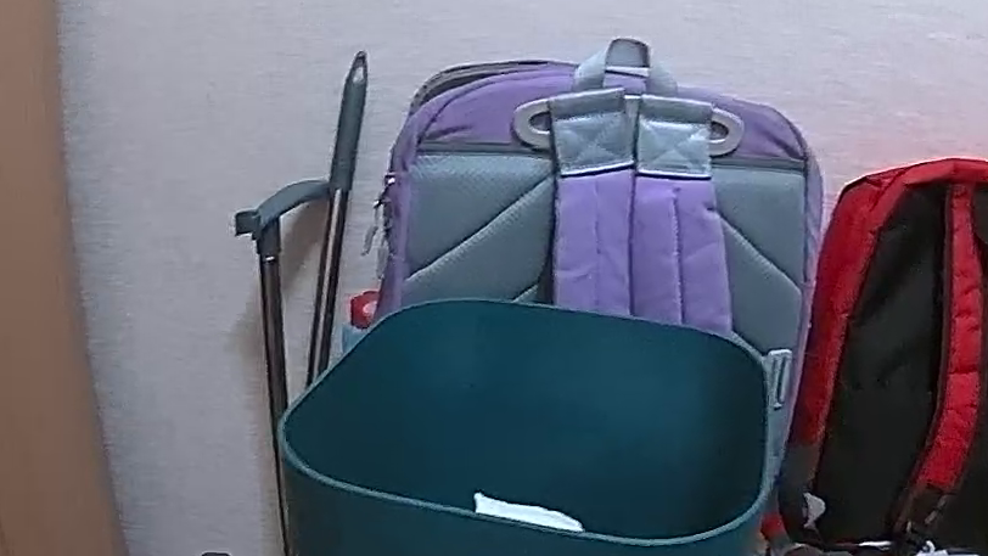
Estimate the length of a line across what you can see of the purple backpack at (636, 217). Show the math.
Physical size ≈ 30.4 cm
Opposite edges: (397, 140), (812, 274)
Apparent size = √((812 − 397)² + (274 − 140)²) = 436 px
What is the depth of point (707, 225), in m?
0.577
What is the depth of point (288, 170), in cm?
76.4
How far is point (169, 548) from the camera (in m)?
0.924
